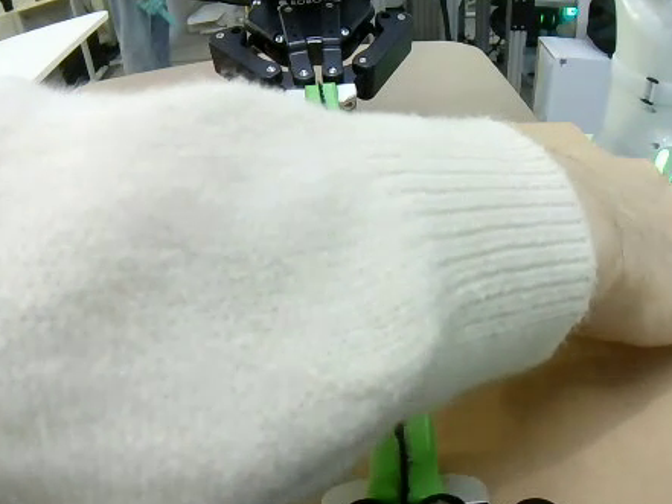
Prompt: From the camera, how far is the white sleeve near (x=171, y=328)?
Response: Roughly 8.1 cm

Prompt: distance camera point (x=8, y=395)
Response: Roughly 6.8 cm

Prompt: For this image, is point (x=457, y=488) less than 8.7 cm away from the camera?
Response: No

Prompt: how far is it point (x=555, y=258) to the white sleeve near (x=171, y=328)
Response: Roughly 7.5 cm

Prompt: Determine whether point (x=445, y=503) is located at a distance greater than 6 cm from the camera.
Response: Yes

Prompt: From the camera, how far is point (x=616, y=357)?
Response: Roughly 17.8 cm

